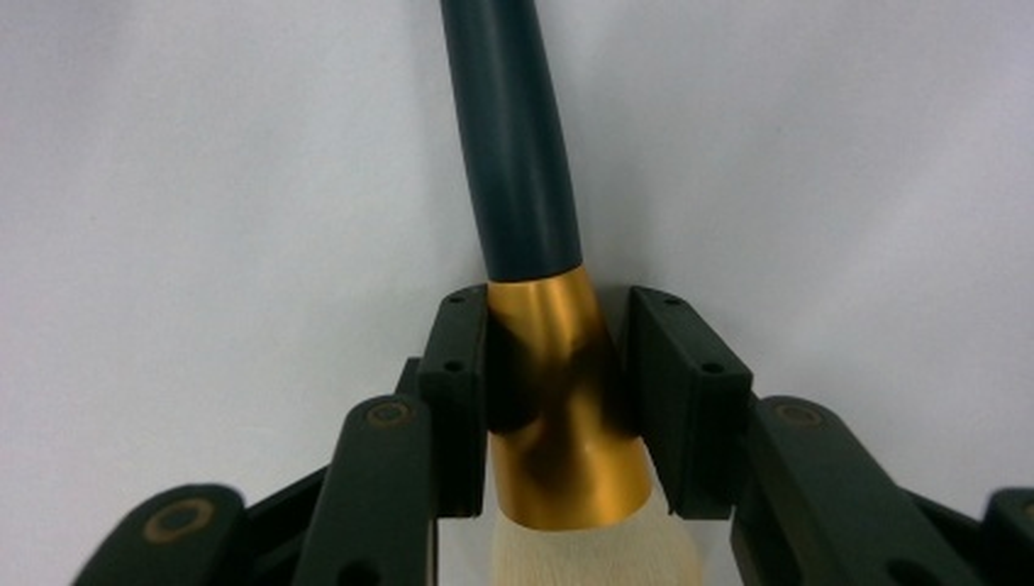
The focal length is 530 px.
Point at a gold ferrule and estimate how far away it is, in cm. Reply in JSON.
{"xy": [554, 416], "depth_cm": 7.9}
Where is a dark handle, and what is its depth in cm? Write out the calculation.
Position in the image: (513, 147)
Endpoints: (461, 145), (559, 127)
Apparent size = sqrt((559 - 461)^2 + (145 - 127)^2) = 100 px
Actual size ≈ 1.5 cm
Depth = focal length * actual size / apparent size = 530 * 1.5 / 100 = 8.0 cm
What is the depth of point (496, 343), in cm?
8.3
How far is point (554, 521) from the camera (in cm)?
7.9
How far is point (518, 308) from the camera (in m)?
0.081
